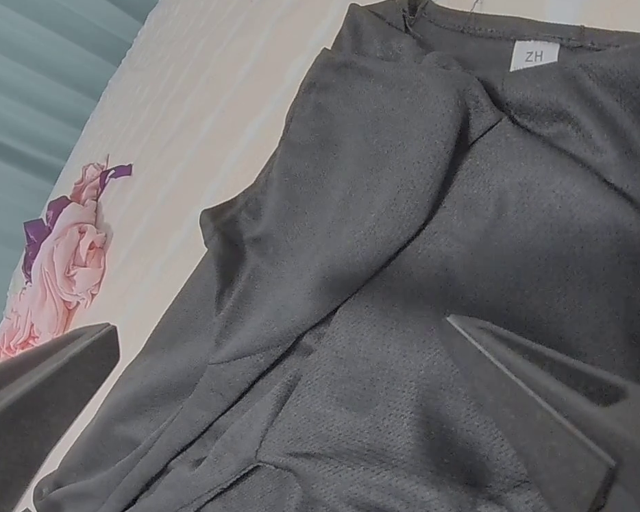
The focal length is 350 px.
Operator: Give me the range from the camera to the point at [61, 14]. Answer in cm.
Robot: about 94.4 cm
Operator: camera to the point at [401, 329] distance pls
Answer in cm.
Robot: about 12.5 cm
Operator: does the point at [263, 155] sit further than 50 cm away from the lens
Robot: no
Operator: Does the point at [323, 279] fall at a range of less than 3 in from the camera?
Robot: no
